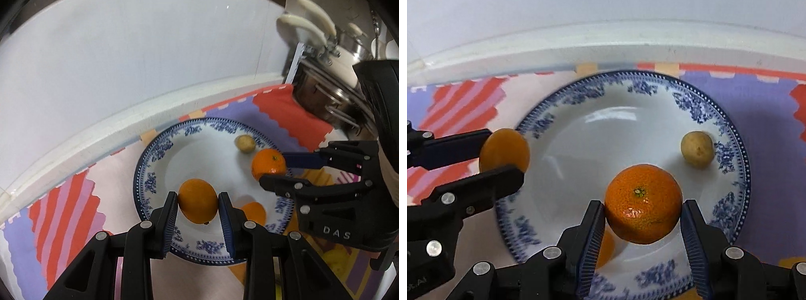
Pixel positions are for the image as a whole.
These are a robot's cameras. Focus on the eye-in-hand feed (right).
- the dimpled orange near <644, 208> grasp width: 4 cm.
